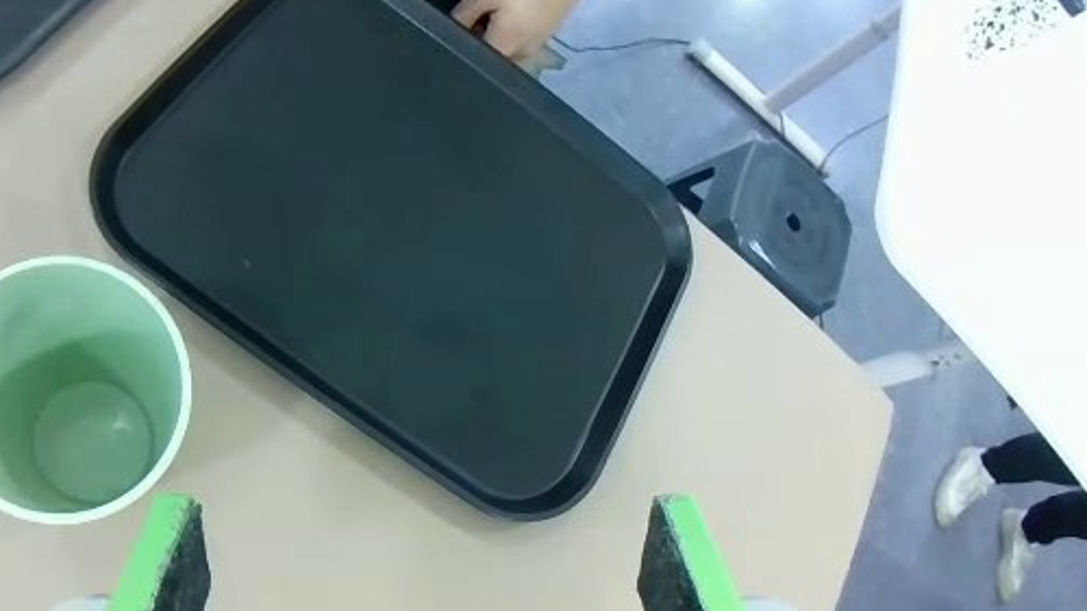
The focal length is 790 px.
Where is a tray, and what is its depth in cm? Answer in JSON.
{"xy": [342, 179], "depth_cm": 46.1}
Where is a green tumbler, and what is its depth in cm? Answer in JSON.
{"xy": [64, 368], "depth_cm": 35.1}
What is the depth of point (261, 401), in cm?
41.4
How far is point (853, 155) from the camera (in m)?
1.961
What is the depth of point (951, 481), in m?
1.702
